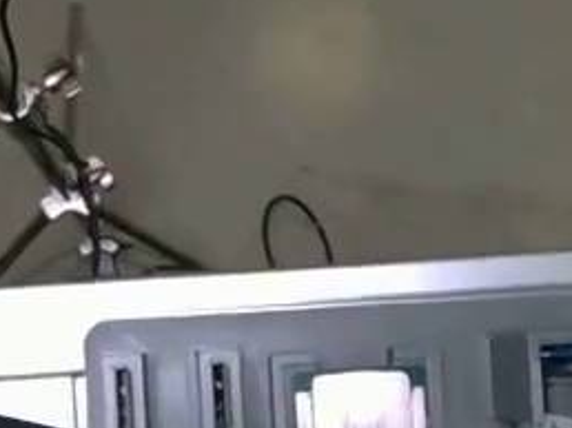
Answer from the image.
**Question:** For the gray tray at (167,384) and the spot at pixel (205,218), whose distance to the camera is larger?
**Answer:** It's the spot at pixel (205,218).

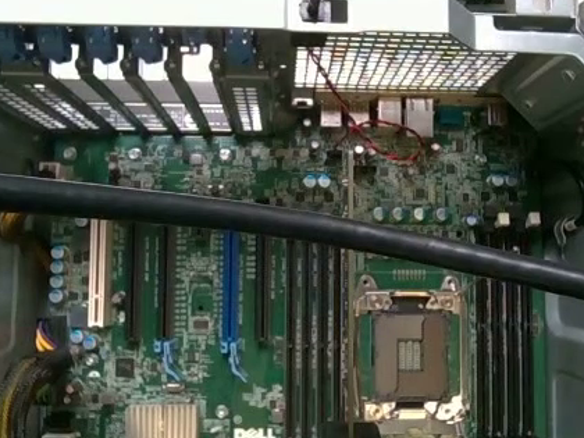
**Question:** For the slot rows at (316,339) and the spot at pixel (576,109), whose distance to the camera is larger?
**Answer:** It's the slot rows at (316,339).

